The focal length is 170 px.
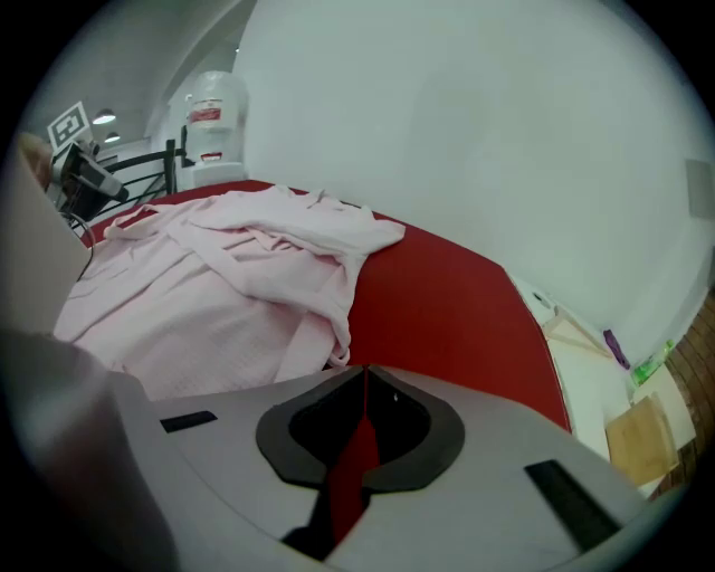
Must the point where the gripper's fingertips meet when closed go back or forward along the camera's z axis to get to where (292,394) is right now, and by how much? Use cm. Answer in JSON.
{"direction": "back", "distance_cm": 4.1}

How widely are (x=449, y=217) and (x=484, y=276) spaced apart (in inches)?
8.98

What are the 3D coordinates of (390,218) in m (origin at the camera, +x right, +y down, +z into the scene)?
(0.083, -0.212, 0.520)

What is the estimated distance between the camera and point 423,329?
6.61 inches

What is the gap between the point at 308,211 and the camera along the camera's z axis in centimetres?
37.1

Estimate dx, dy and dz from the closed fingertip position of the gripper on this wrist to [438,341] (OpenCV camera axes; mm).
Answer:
(81, 5, 51)

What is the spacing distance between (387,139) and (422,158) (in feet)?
0.42

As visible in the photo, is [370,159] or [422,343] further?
[370,159]

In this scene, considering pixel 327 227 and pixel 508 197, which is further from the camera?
pixel 508 197

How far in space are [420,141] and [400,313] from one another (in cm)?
50.8

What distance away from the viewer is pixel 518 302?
273mm

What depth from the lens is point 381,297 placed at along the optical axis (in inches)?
7.58

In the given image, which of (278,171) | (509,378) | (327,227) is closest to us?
(509,378)

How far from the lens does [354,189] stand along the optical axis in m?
0.54

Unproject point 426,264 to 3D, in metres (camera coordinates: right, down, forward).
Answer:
(0.112, -0.036, 0.296)

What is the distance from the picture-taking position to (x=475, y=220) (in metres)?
0.43

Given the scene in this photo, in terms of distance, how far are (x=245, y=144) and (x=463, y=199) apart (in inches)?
40.90

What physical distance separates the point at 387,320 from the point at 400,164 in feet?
1.63

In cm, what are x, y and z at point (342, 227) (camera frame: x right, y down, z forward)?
(-4.1, -10.5, 30.2)

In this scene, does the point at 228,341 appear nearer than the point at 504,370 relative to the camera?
Yes

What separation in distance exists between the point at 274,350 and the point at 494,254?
58.6cm

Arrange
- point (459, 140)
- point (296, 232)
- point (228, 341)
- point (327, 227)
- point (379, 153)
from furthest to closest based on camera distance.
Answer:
point (379, 153) > point (459, 140) > point (327, 227) > point (296, 232) > point (228, 341)

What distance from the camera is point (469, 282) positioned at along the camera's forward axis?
28.3 centimetres

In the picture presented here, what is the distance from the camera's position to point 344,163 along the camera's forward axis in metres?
0.51

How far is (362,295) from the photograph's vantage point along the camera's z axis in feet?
0.62

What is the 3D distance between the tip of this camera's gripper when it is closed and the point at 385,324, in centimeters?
6.3

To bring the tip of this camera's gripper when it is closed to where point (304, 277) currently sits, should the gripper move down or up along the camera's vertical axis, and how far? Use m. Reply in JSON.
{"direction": "up", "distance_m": 0.060}
